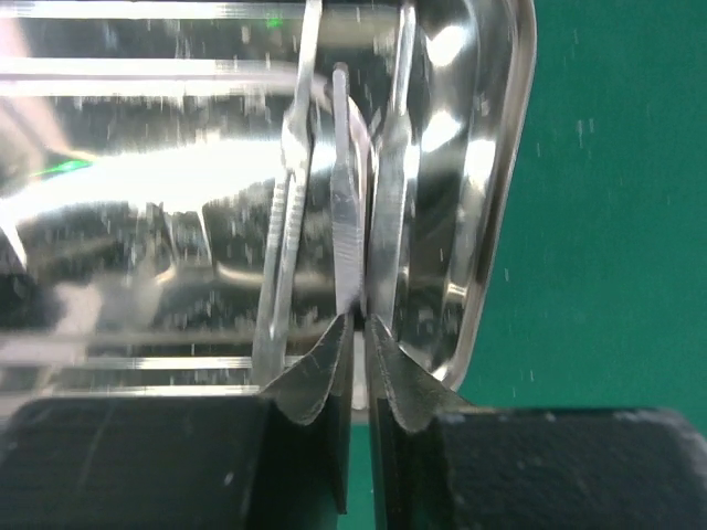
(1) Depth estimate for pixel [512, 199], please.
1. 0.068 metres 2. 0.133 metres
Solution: 2.
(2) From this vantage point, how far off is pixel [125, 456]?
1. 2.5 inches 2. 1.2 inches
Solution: 2.
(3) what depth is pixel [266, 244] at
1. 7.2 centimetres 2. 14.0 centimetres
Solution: 2.
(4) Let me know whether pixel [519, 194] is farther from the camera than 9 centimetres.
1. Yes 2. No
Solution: 1.
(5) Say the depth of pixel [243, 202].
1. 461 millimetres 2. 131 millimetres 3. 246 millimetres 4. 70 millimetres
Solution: 2.
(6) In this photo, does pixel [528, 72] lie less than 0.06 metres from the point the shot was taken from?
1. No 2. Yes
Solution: 1.
